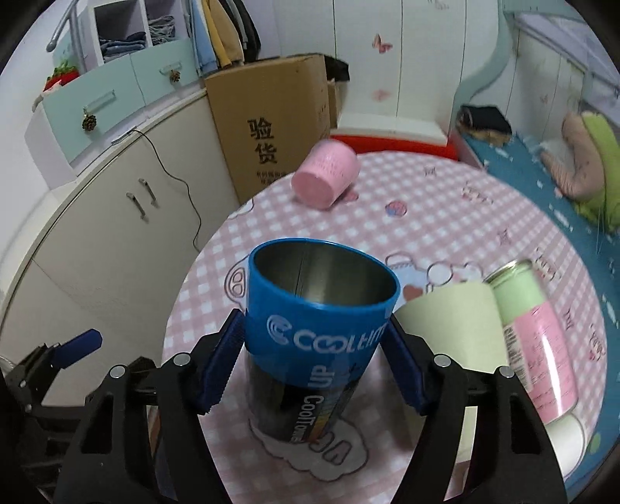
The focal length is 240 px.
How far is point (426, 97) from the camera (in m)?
1.152
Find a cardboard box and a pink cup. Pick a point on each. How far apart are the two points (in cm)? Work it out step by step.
Cardboard box: at (270, 107), depth: about 78.3 cm
Pink cup: at (330, 168), depth: about 25.5 cm
Difference in the image plane: about 48.9 cm
Depth difference = 78.3 - 25.5 = 52.8 cm
Straight-line distance = sqrt(difference in the image plane^2 + depth difference^2) = sqrt(48.9^2 + 52.8^2) = 72.0 cm
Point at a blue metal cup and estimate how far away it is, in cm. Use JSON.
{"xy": [349, 296], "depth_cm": 12.0}
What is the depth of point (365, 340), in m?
0.083
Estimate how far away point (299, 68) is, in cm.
63.9
